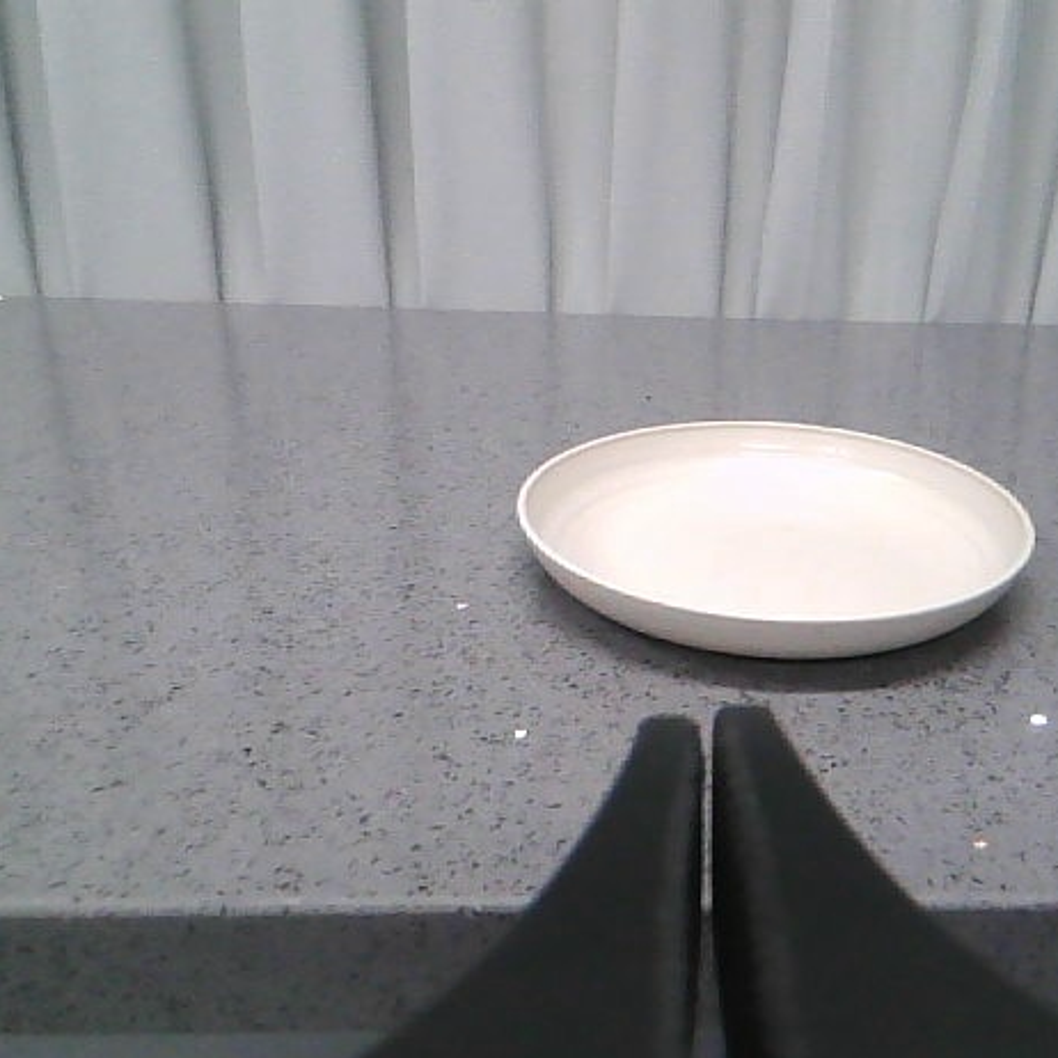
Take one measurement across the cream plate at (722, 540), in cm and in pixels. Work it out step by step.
Actual size: about 18.5 cm
Endpoints: (525, 540), (1036, 540)
Size in pixels = 1036 - 525 = 511 px
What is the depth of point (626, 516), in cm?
47.3
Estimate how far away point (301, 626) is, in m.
0.399
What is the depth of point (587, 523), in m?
0.461
